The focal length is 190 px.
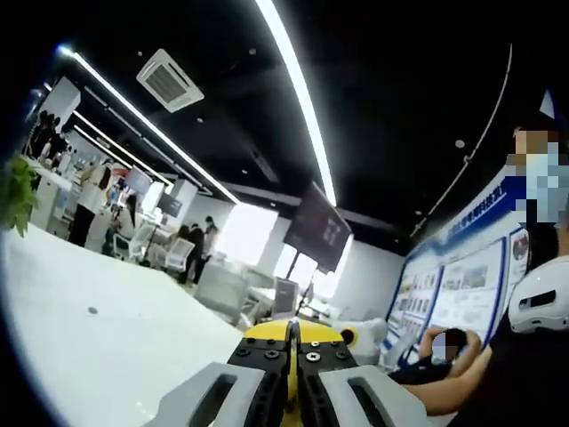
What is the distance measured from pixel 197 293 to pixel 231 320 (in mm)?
389

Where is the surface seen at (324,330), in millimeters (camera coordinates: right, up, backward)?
(15, -49, -85)

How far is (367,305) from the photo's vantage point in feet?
13.286

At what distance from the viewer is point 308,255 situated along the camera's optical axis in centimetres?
101.8

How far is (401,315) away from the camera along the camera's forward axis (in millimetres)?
2820

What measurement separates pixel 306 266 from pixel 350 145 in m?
3.299

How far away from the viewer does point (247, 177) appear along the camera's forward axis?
13.493ft

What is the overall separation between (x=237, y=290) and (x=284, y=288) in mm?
762

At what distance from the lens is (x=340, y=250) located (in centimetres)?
128.0

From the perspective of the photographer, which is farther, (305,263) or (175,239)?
(305,263)

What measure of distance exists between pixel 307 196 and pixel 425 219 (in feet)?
10.410

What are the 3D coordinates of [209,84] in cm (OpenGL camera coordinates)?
(-101.4, 177.5, -153.8)

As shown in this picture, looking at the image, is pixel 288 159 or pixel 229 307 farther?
pixel 288 159

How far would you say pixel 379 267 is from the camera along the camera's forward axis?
4356 millimetres

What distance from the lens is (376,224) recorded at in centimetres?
370.2

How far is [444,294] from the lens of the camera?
1640mm

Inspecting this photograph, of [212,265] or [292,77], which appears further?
[212,265]
